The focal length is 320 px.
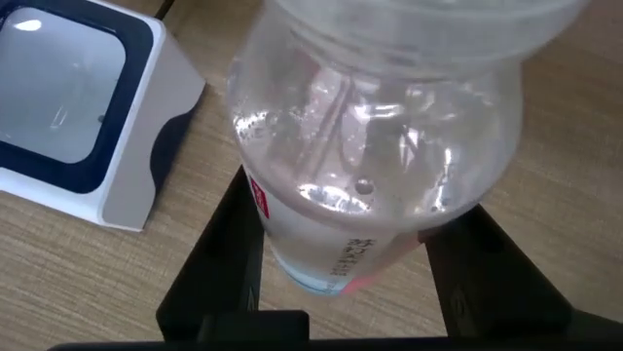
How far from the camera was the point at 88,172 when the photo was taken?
0.149 m

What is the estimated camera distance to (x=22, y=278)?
185 millimetres

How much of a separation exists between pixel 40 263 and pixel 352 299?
7.40 inches

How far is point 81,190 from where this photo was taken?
0.482ft

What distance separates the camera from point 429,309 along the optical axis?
194mm

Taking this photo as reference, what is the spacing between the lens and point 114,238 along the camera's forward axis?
192 mm

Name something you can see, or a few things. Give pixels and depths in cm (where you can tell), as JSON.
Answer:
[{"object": "bottle", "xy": [379, 146]}, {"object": "scanner", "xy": [67, 107], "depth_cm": 14.7}]

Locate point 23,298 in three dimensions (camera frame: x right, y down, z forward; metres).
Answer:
(-0.167, 0.072, 0.183)

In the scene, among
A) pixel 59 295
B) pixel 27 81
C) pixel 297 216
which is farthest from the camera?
pixel 59 295

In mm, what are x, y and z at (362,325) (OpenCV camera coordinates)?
(31, 90, 190)

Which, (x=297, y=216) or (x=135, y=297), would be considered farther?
(x=135, y=297)

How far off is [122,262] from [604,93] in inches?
13.66

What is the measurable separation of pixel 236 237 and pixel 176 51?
0.439 ft

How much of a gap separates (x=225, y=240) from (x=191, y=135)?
0.138 m

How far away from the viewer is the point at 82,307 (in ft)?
0.602

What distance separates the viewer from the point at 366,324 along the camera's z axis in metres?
0.190

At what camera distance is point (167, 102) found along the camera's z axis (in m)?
0.181

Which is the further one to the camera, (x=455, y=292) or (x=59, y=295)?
(x=59, y=295)
